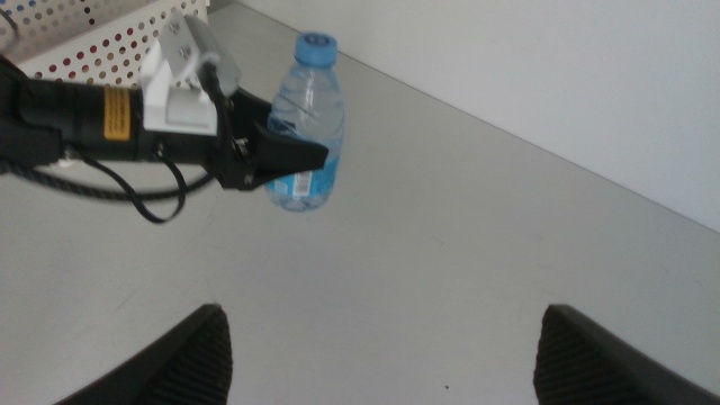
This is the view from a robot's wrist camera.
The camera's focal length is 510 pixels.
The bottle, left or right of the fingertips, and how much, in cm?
Left by 5.0 centimetres
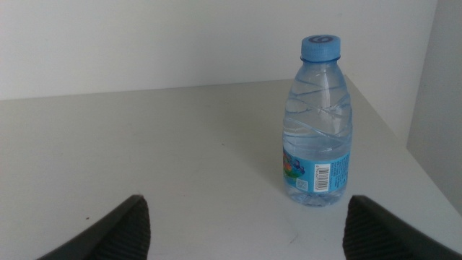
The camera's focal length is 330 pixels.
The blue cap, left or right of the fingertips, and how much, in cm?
Right by 6.5 centimetres
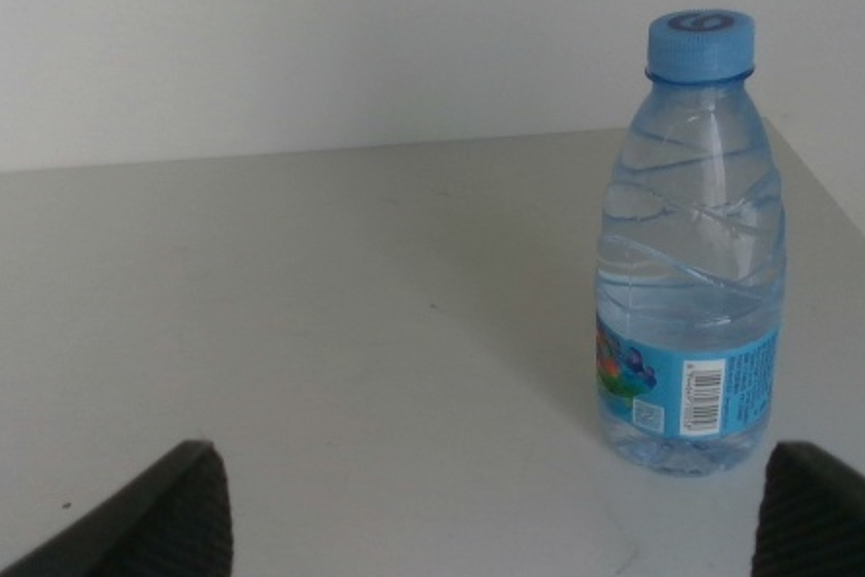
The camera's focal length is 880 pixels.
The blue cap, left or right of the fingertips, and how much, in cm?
Right by 6.7 centimetres
